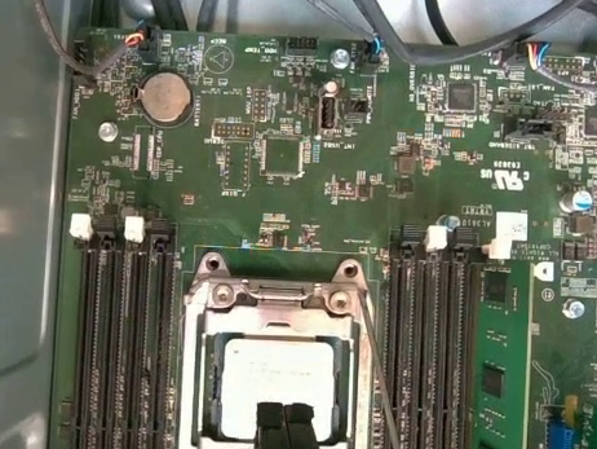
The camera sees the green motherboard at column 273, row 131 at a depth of 21.2 cm.
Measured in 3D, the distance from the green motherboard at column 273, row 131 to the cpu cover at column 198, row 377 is 10.4 cm.
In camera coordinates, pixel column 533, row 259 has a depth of 21.9 cm.
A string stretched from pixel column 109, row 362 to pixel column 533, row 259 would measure 17.8 cm.
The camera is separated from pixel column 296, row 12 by 23.0 cm.
